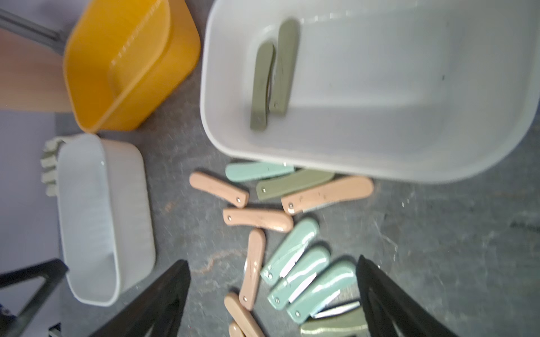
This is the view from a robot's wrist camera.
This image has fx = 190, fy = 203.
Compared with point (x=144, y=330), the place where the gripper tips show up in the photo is higher.
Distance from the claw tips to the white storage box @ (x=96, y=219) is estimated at 16.9 inches.
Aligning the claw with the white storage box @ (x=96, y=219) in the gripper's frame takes 13.2 inches left and 6.3 inches down.
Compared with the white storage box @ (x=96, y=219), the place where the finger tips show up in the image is lower.
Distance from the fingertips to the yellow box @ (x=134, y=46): 16.7 inches.
